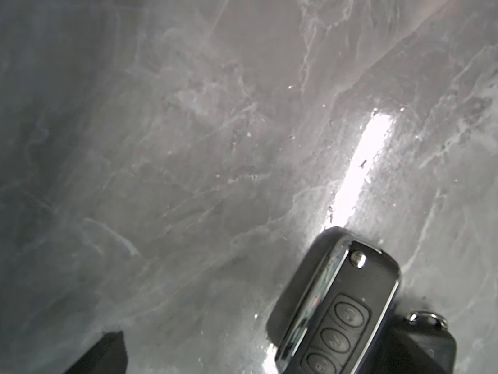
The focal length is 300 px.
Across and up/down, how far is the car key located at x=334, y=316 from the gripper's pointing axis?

It's 31 millimeters to the right and 20 millimeters down.

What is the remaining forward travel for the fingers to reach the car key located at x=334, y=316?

Approx. 28 millimeters.

